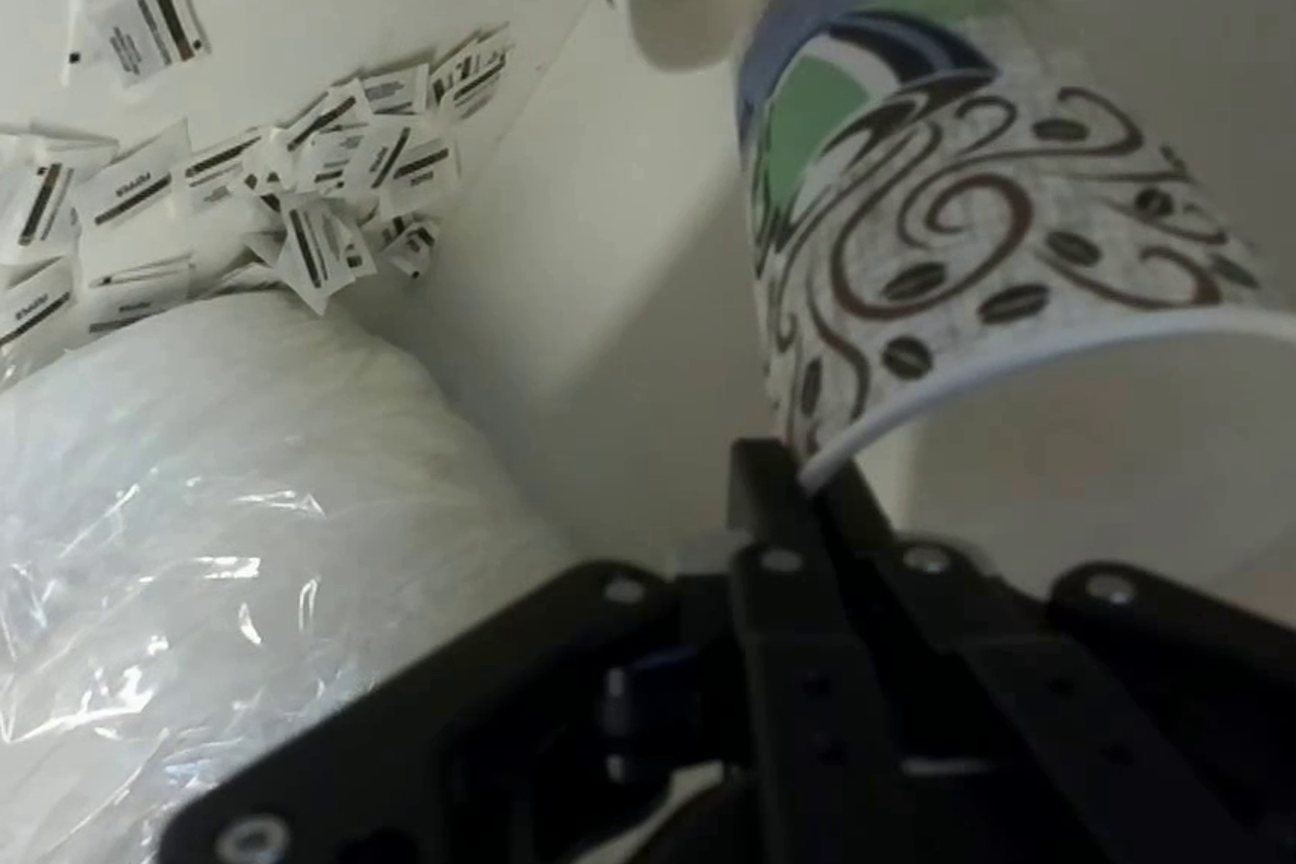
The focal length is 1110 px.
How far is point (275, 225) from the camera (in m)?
0.387
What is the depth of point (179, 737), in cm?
28.3
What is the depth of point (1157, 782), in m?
0.084
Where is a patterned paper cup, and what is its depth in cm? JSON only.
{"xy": [1037, 346], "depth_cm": 13.2}
